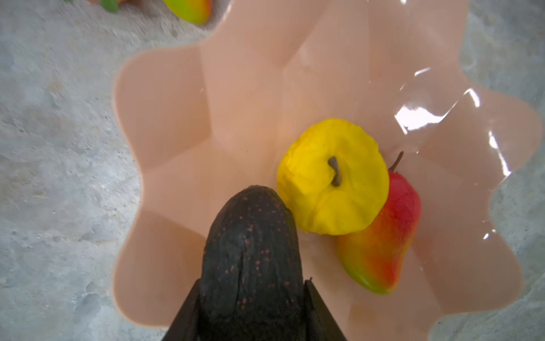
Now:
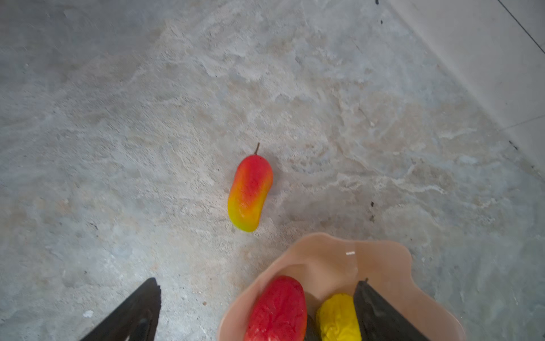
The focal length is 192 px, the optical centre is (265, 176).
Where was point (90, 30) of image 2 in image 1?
out of view
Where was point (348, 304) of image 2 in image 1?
[353, 129]
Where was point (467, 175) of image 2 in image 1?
out of view
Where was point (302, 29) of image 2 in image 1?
out of view
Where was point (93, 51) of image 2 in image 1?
out of view
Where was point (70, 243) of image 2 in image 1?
out of view
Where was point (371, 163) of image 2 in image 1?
out of view
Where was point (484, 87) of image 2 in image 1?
out of view
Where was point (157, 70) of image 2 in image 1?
out of view
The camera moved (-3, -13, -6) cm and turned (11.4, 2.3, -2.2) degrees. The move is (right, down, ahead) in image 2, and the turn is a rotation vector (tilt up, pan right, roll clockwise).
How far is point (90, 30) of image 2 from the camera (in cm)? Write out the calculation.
Match in image 1: out of view, so can't triangulate
Depth by eye ≈ 23.8 cm
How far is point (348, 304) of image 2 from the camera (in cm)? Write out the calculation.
Match in image 1: (353, 129)
Lens distortion: small, but non-square pixels can throw off triangulation
Depth by eye ≈ 20.5 cm
